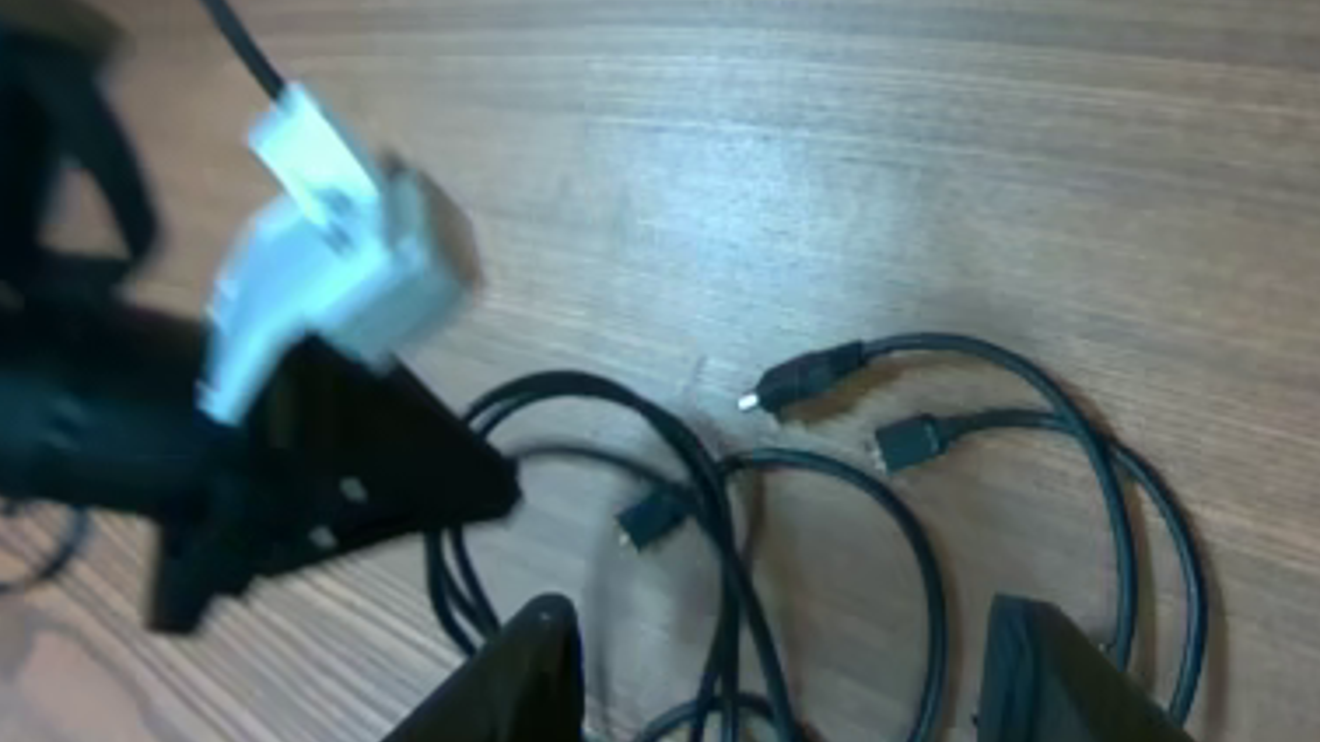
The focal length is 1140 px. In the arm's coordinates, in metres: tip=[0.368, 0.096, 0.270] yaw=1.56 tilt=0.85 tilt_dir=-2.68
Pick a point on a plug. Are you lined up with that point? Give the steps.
Plug: at (796, 379)
Spot straight below the gripper: (1243, 614)
Gap right in the picture ≈ -0.147 m
Gap up in the picture ≈ 0.080 m
Picture right, in the arm's axes = (cos(yaw), sin(yaw)) = (cos(1.56), sin(1.56)) = (0.011, 1.000)
Picture up, in the arm's axes = (-sin(yaw), cos(yaw)) = (-1.000, 0.011)
Move = gap right × picture right + gap up × picture up = -0.147 × (0.011, 1.000) + 0.080 × (-1.000, 0.011) = (-0.082, -0.146) m
Target = tip + move = (0.368, 0.096) + (-0.082, -0.146) = (0.286, -0.050) m
Length of the move = √((-0.082)² + (-0.146)²) = 0.167 m
Lined up (within 0.02 m)? 0.167 ≥ 0.02, so no
